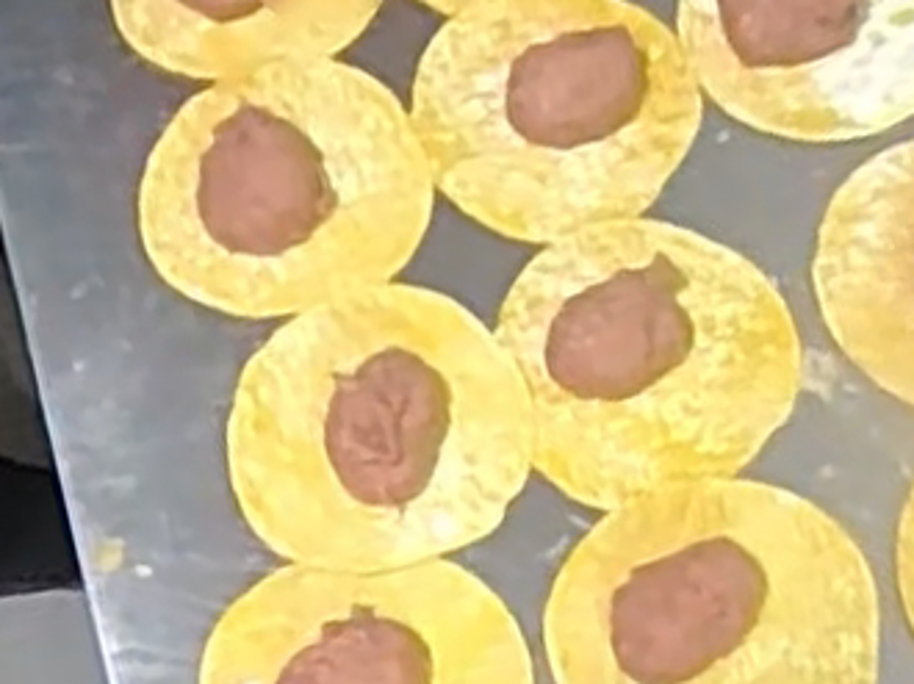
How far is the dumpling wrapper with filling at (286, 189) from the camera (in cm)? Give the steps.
Opposite edges: (136, 194), (435, 193)
Physical span ≈ 8.6 cm
Apparent span = √((435 - 136)² + (194 - 193)²) = 299 px
Focal length ≈ 1860 px
Depth = focal length × physical span / apparent span = 1860 × 8.6 / 299 = 53.5 cm
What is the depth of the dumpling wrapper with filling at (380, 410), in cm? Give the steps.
Opposite edges: (225, 427), (537, 427)
Physical span ≈ 8.4 cm
Apparent span = 537 - 225 = 312 px
Depth = focal length × physical span / apparent span = 1860 × 8.4 / 312 = 50.1 cm
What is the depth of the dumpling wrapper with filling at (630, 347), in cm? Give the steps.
Opposite edges: (497, 338), (800, 338)
Physical span ≈ 8.2 cm
Apparent span = 800 - 497 = 303 px
Depth = focal length × physical span / apparent span = 1860 × 8.2 / 303 = 50.3 cm
